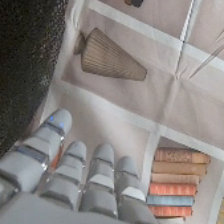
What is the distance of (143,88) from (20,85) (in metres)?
0.314

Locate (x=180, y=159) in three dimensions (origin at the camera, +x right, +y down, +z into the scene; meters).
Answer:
(0.132, 0.084, 0.544)

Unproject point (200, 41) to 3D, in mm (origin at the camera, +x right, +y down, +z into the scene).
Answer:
(170, -121, 558)

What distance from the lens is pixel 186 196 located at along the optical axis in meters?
0.540

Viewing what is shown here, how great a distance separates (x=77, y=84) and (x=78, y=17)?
0.108 m

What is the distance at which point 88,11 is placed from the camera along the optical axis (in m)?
0.551

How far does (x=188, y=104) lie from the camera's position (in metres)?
0.550

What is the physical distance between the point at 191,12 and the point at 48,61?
37.7cm

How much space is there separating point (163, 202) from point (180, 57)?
25.2 cm

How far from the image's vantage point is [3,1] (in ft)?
0.667

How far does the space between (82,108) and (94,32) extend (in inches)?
5.00

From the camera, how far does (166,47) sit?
554 millimetres

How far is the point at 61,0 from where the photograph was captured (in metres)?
0.226

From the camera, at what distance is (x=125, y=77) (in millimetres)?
548

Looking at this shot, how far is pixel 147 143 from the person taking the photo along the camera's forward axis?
54.2cm

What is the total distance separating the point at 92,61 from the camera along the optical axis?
0.546 m

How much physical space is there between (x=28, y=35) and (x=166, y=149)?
0.374 meters

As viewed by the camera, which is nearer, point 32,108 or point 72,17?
point 32,108

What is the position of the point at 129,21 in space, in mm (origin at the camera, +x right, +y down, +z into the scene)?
(34, -150, 554)
